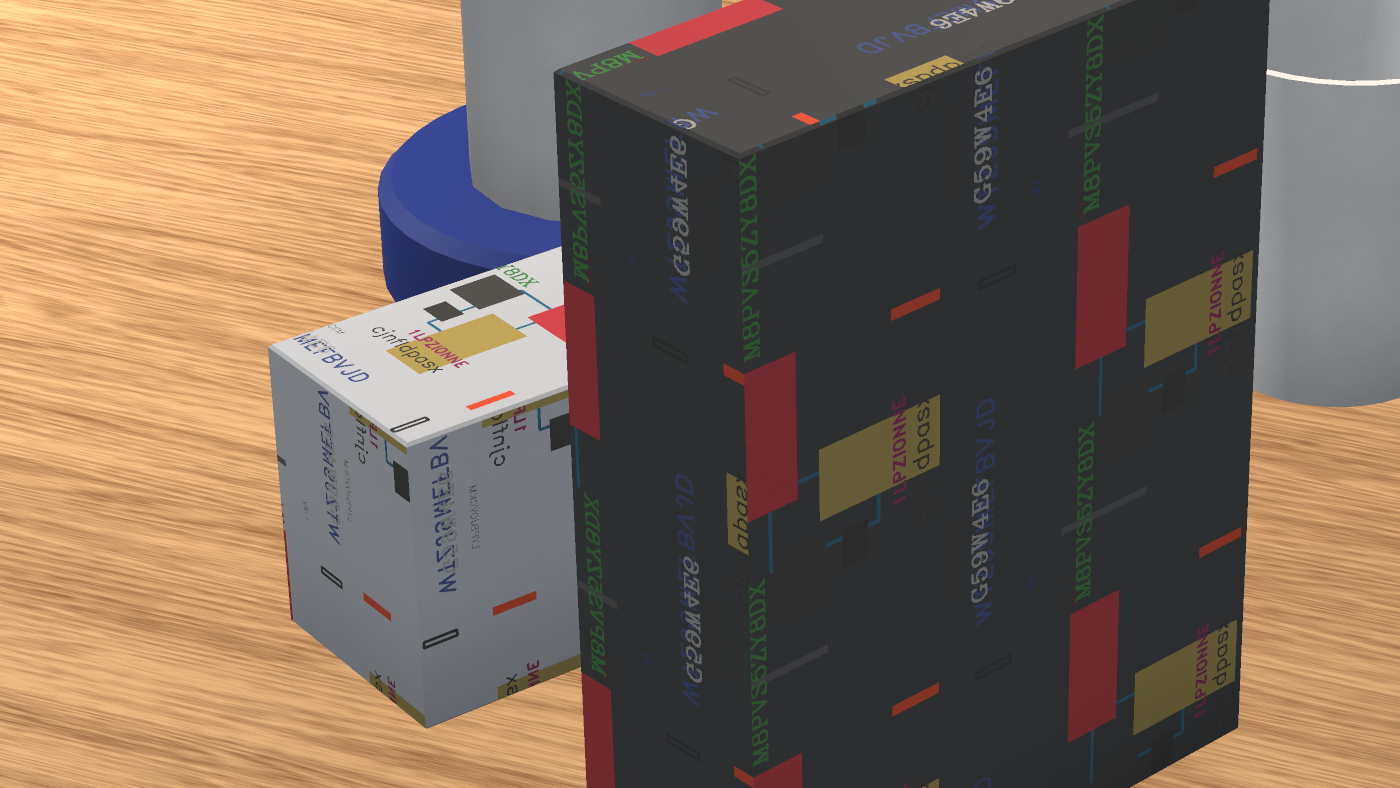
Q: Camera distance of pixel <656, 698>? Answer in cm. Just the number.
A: 92.1
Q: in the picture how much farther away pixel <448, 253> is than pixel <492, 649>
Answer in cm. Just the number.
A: 15.6
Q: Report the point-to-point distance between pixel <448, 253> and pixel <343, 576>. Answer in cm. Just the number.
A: 17.1
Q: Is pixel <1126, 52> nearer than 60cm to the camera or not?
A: No
